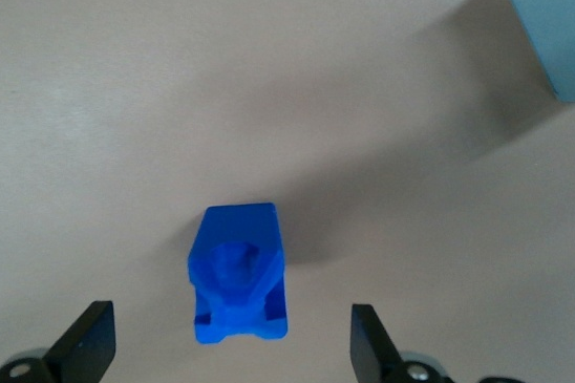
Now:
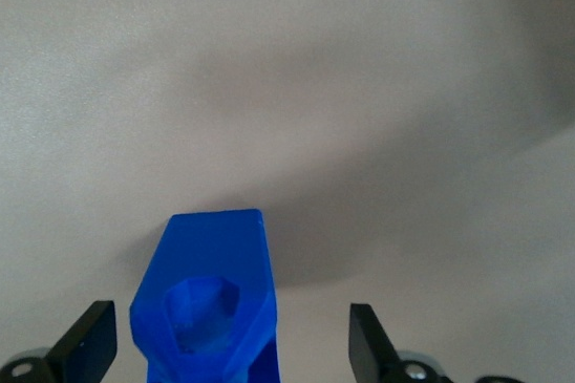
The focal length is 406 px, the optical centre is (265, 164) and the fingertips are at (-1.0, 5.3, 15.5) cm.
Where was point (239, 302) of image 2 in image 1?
[259, 256]
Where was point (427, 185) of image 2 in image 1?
[402, 185]
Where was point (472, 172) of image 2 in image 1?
[437, 175]
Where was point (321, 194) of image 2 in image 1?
[320, 192]
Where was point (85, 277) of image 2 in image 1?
[141, 254]
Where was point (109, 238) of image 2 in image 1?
[160, 224]
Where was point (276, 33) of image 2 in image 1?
[285, 72]
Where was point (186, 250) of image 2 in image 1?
[221, 228]
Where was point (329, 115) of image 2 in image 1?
[326, 132]
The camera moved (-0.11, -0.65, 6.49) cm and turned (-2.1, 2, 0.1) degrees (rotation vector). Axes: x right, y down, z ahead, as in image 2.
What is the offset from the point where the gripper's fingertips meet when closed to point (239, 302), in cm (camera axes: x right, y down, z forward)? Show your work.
Same point in image 1: (259, 256)
Lens distortion: small
With the camera's turn undone = (259, 256) rotated by (2.1, -2, -0.1) degrees = (245, 241)
Disparity in y = 241 − 302 = -61 px
Pixels from centre = 241 − 164 = 77 px
Depth = (focal length × move down − pixels from centre × move ahead) ÷ disparity = (406 × (-0.65) − 77 × 6.49) ÷ (-61) = (-263.9 − 499.73) ÷ (-61) = -763.63 ÷ (-61) = 12.5 cm
Right of the camera = (x − centre x) × depth ÷ focal length = (239 − 265) × 12.5 ÷ 406 = -0.8 cm
Down from the camera = (y − centre y) × depth ÷ focal length = (302 − 164) × 12.5 ÷ 406 = 4.2 cm
Offset = (right, down, depth) − fingertips = (-0.8, 4.2, 12.5) − (-1.0, 5.3, 15.5) = (0.2, -1.1, -3.0) cm
If I closed now, would that point be between the fingertips? maybe
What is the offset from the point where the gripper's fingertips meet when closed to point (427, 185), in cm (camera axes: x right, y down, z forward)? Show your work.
Same point in image 1: (402, 185)
Lens distortion: small
With the camera's turn undone = (402, 185) rotated by (2.1, -2, -0.1) degrees = (386, 170)
Disparity in x = 386 − 427 = -41 px
Pixels from centre = 386 − 265 = 121 px
Depth = (focal length × move right − pixels from centre × move ahead) ÷ disparity = (406 × (-0.11) − 121 × 6.49) ÷ (-41) = (-44.66 − 785.29) ÷ (-41) = -829.95 ÷ (-41) = 20.2 cm
Right of the camera = (x − centre x) × depth ÷ focal length = (427 − 265) × 20.2 ÷ 406 = 8.1 cm
Down from the camera = (y − centre y) × depth ÷ focal length = (185 − 164) × 20.2 ÷ 406 = 1.0 cm
Offset = (right, down, depth) − fingertips = (8.1, 1.0, 20.2) − (-1.0, 5.3, 15.5) = (9.1, -4.3, 4.7) cm
If I closed now, would that point be between the fingertips? no
